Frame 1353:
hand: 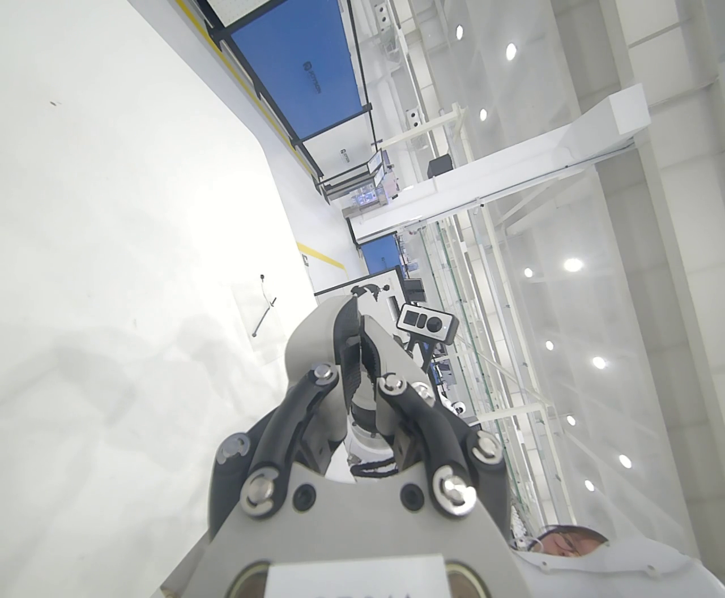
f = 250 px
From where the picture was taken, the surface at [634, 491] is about 11 ft away.
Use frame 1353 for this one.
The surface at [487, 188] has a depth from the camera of 10 ft.
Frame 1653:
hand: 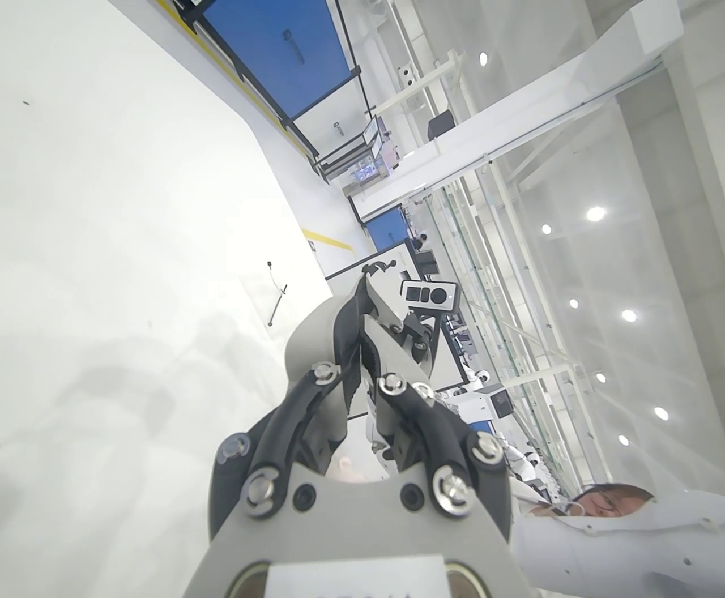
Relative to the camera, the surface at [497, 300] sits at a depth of 14 ft.
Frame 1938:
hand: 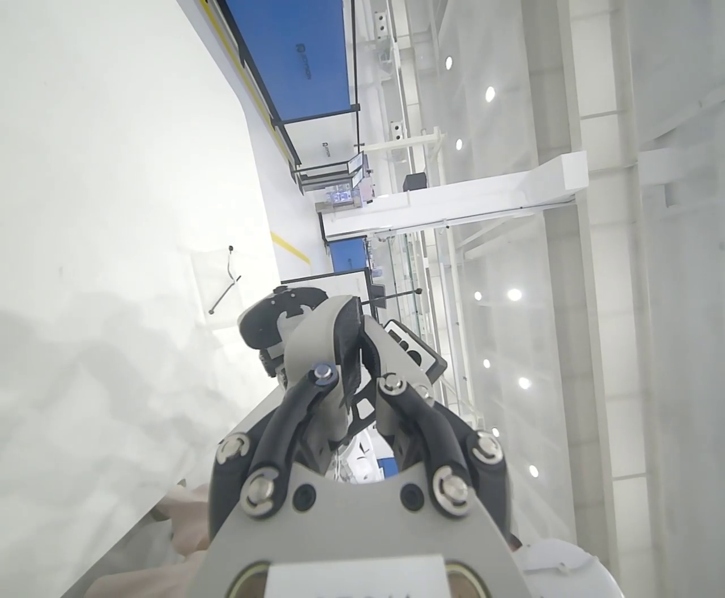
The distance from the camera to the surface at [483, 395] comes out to 14 ft.
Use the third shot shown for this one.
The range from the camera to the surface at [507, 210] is 10 ft.
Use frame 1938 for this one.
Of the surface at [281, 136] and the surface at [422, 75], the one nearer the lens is the surface at [281, 136].
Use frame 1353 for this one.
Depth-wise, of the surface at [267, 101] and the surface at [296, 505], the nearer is the surface at [296, 505].
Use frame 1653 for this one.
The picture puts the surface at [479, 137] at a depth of 9 ft.
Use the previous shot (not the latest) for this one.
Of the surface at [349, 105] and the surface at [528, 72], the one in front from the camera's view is the surface at [349, 105].
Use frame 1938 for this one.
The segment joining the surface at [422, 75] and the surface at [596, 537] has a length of 23 ft.
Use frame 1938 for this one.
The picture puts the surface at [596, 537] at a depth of 10 ft.
